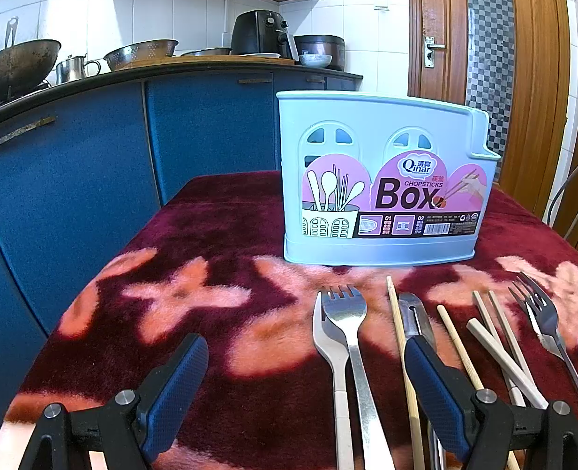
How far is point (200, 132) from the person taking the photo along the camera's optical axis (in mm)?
676

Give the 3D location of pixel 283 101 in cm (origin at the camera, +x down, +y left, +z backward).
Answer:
(-9.3, 0.5, -18.6)

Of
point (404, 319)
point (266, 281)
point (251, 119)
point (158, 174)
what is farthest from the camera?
point (251, 119)

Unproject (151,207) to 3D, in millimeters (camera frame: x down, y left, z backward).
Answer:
(-68, 316, -607)

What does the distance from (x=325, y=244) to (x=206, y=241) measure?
0.408ft

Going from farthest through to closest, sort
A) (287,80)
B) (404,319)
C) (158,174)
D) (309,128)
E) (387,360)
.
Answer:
(287,80) → (158,174) → (309,128) → (404,319) → (387,360)

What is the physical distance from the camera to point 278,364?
146mm

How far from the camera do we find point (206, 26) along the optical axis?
1.07 metres

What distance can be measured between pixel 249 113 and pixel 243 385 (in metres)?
0.81

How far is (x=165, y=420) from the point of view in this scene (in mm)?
66

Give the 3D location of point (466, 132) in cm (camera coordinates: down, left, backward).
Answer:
(-8.2, -13.4, -18.2)

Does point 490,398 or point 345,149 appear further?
point 345,149

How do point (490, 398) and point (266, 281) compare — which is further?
point (266, 281)

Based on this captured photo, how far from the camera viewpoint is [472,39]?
0.98 metres

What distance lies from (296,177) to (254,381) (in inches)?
5.61

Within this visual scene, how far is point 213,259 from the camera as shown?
24.8 centimetres

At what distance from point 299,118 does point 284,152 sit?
29 mm

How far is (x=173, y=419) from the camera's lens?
0.230 ft

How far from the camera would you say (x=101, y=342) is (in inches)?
5.92

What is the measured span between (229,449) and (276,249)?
18.7 centimetres

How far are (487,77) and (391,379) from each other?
157.1cm

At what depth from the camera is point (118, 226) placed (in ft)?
1.77
